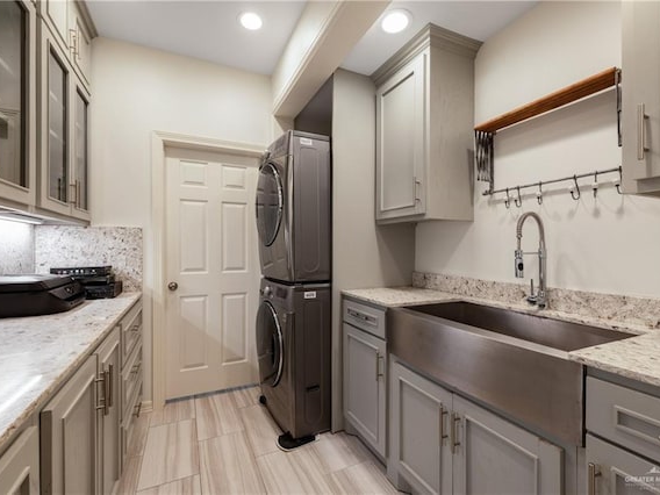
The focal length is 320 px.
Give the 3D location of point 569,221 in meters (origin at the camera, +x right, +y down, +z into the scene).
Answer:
(1.15, -0.12, 1.56)

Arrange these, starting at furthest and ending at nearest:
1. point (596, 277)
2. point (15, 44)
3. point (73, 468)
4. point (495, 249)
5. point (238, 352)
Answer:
point (238, 352)
point (495, 249)
point (596, 277)
point (15, 44)
point (73, 468)

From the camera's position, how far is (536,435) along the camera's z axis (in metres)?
1.02

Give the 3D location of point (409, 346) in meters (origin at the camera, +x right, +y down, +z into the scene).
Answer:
(0.37, 0.47, 1.52)

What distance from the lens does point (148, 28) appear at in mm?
2067

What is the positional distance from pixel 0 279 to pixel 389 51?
95.2 inches

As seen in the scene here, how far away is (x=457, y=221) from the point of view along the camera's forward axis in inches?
81.3

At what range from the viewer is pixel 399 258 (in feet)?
7.73

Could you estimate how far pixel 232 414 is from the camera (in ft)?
7.41

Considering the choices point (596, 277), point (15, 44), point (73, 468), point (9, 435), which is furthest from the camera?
point (596, 277)

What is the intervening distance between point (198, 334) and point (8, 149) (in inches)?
67.8

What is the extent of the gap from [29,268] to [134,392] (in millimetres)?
1024

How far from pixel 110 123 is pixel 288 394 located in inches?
86.9

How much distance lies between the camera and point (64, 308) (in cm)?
148

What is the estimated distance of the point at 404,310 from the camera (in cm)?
160

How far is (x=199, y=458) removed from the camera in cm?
178

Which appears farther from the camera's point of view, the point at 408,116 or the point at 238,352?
the point at 238,352

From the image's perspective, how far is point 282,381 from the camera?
6.63 feet

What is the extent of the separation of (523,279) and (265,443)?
5.81 ft

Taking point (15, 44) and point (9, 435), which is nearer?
point (9, 435)

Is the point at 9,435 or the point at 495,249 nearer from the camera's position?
the point at 9,435

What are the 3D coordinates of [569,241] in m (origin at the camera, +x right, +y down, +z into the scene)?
(1.15, -0.03, 1.56)

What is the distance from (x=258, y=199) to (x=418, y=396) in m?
1.66
